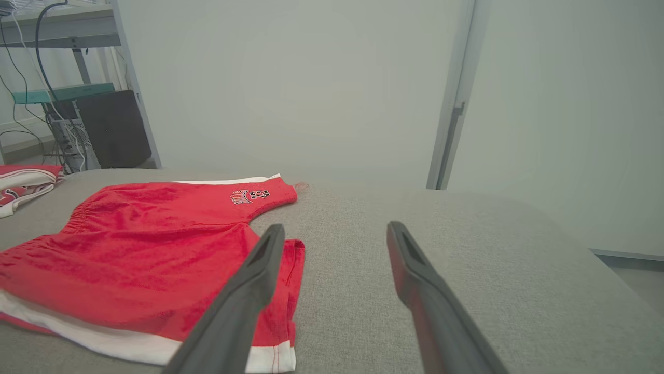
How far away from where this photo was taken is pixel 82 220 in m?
0.312

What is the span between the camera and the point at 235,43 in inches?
28.48

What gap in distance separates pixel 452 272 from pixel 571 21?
0.730 metres

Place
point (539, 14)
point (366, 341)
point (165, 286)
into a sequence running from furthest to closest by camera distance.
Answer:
point (539, 14) → point (165, 286) → point (366, 341)

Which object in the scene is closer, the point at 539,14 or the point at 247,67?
the point at 539,14

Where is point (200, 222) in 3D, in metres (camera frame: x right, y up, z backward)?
(-0.173, -0.018, -0.339)

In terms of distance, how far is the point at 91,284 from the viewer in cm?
24.1

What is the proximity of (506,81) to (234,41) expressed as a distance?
75.3cm

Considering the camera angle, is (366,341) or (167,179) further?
(167,179)

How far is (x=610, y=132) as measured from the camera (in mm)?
663

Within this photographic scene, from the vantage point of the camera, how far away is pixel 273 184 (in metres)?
0.486

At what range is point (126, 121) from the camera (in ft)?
5.398

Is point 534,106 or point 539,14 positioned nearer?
point 539,14

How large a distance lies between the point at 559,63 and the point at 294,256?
811mm

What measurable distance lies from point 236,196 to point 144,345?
257 millimetres

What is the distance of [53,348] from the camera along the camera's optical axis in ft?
0.699

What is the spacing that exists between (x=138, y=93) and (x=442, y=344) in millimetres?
1110

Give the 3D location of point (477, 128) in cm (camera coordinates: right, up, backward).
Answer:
(41.7, 22.9, -72.0)

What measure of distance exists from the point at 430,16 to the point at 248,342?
798mm

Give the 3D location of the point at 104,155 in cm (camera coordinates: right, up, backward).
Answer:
(-130.6, 30.5, -143.6)

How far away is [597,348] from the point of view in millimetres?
217

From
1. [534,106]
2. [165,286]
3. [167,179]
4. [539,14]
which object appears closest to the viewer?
[165,286]

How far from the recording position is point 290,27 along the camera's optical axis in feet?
2.239
